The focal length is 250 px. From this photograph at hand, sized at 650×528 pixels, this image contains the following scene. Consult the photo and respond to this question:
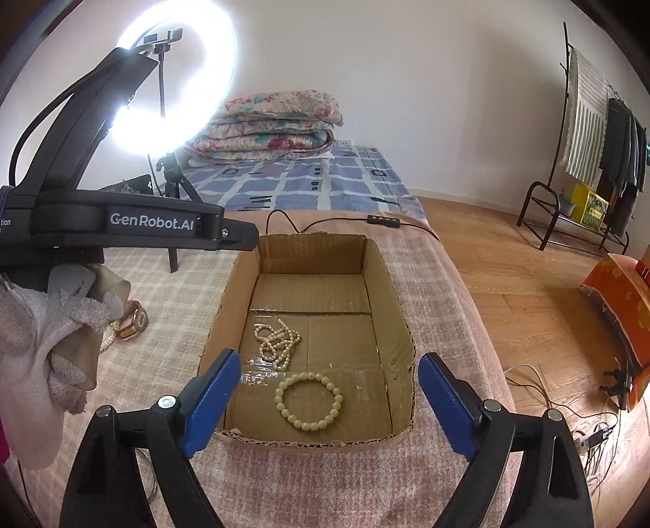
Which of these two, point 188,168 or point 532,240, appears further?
point 532,240

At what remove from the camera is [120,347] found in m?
0.245

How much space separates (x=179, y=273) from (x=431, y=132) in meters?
1.583

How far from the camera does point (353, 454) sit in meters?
0.181

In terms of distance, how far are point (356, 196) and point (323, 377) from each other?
1.756ft

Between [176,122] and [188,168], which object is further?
[188,168]

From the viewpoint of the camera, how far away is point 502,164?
131.5 cm

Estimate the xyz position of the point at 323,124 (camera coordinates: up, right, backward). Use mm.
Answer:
(662, -17, -905)

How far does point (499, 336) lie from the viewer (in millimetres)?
675

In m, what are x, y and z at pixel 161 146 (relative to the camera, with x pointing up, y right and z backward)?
(0.218, -0.266, -0.291)

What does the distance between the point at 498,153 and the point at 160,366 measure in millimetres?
2003

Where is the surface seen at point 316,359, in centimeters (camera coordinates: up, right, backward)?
(-8.2, -1.1, -25.5)

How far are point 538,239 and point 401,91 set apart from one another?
133.3 centimetres

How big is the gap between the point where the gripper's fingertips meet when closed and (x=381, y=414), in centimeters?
12.4

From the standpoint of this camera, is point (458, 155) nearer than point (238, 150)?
No

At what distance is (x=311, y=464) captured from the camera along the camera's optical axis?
17.4cm

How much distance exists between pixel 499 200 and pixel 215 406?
6.789 ft

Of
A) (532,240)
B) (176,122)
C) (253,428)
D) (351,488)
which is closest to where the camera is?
(351,488)

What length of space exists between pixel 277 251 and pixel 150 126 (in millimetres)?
304

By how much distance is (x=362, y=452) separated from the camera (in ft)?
0.597

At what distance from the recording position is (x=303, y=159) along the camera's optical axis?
0.990 metres

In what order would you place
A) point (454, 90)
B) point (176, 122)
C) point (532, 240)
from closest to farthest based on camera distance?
point (176, 122)
point (454, 90)
point (532, 240)

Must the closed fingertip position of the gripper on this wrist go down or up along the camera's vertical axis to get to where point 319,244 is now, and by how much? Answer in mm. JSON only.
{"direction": "up", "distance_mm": 88}

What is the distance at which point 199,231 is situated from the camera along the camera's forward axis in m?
0.100

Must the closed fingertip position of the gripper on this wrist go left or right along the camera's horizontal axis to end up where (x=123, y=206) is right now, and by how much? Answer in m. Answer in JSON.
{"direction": "left", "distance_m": 0.074}

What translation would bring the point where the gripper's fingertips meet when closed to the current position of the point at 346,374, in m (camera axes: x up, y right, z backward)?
(-0.056, 0.019, -0.109)

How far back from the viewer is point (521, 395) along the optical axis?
0.505 m
